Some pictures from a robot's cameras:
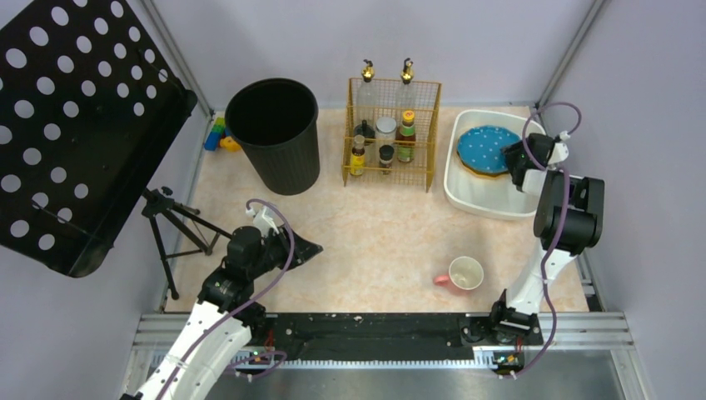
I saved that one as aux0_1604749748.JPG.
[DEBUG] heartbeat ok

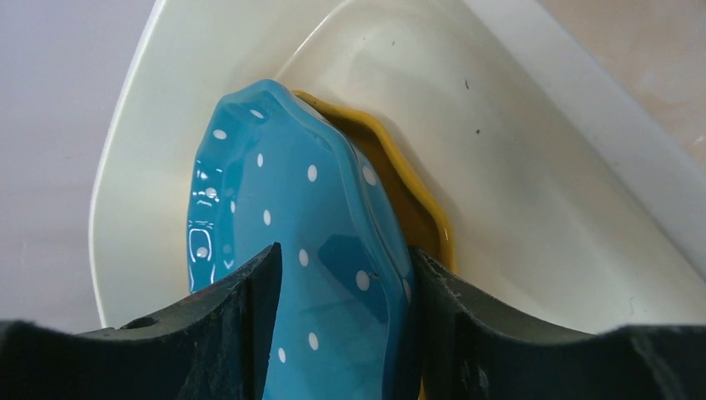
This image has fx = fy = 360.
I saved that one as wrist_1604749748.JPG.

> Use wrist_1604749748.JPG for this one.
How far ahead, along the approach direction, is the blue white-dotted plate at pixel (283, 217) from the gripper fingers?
2.6cm
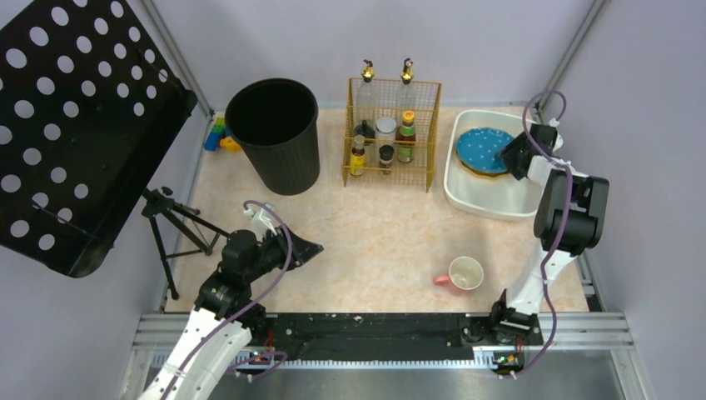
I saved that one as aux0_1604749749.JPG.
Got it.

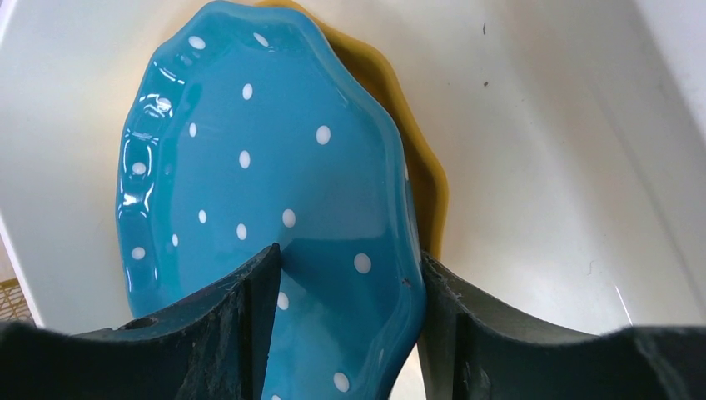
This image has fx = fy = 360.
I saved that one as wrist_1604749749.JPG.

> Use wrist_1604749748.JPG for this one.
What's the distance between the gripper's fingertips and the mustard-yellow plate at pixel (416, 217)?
3.5cm
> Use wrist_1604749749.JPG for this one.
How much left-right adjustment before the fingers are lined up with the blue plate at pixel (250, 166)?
3.9cm left
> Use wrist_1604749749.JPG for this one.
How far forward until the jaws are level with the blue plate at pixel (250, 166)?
2.8cm
